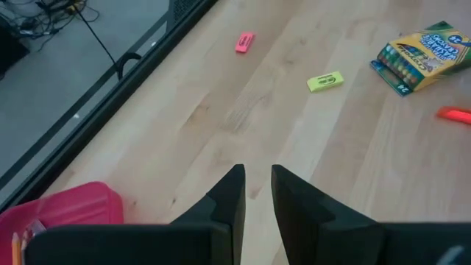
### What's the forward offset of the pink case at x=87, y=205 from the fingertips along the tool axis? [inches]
approx. 5.7in

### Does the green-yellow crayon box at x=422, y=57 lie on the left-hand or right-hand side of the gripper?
right

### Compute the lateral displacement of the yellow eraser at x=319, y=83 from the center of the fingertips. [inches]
4.3in right

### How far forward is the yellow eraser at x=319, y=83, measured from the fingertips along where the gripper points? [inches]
approx. 9.9in

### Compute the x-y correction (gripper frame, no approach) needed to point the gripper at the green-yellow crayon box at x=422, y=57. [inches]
9.4in right, 1.7in up

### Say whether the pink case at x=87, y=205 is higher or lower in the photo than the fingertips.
lower

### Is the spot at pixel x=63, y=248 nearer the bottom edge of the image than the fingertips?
yes

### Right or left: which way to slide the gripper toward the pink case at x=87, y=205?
left

